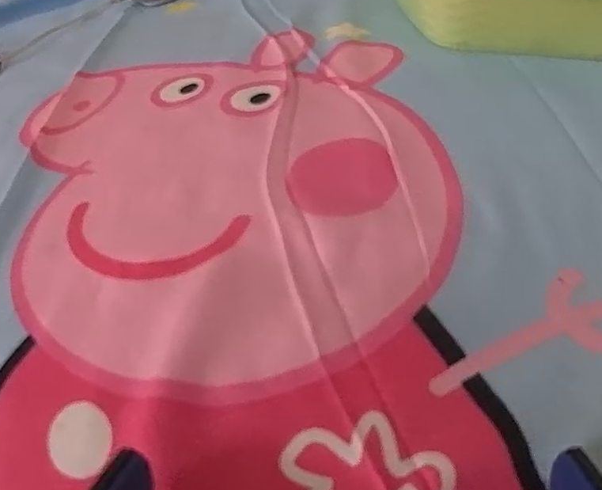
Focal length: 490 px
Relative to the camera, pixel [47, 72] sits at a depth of 11.9 inches.
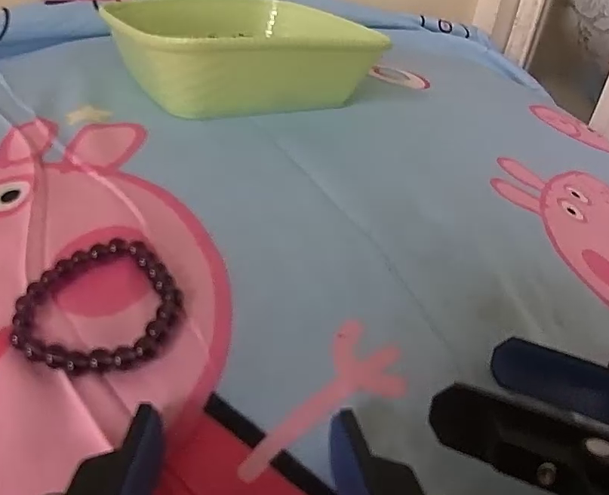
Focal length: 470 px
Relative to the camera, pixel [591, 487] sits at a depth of 3.0 inches.
